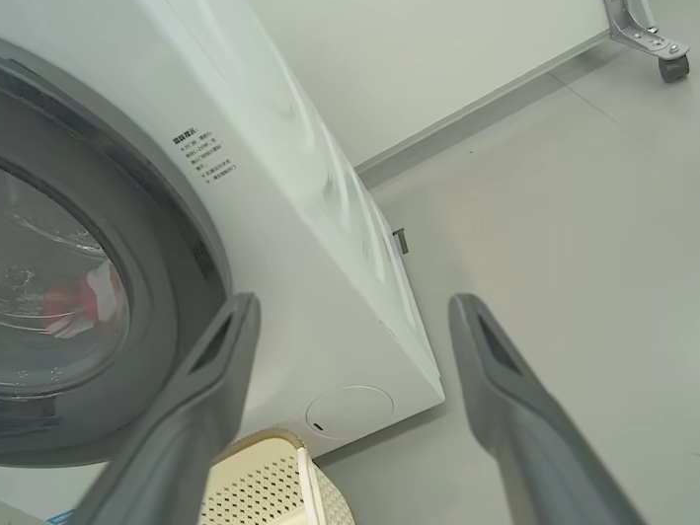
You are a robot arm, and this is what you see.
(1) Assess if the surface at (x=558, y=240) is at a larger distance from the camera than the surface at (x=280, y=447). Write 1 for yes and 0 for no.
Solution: 1
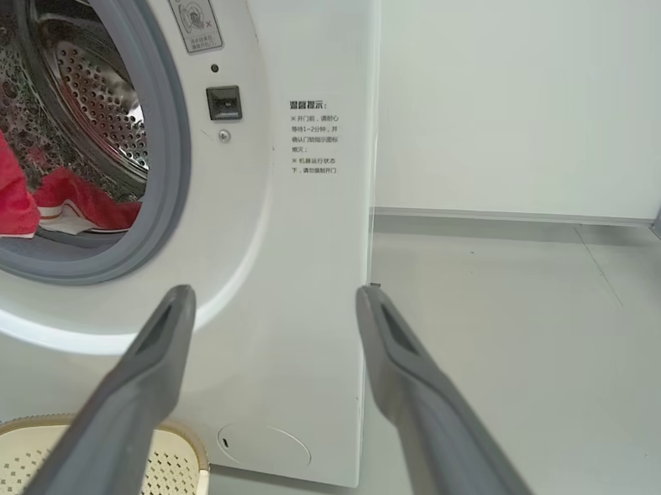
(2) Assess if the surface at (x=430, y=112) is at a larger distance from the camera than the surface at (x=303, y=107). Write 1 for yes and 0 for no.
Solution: 1
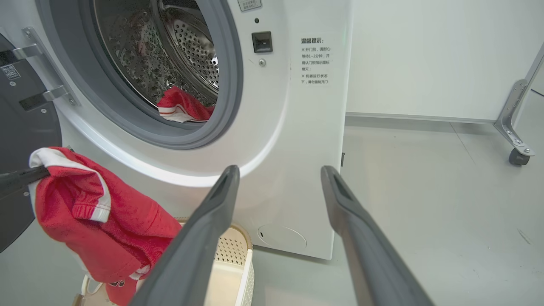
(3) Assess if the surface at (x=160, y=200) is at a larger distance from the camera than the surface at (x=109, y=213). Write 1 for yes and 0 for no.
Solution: 1
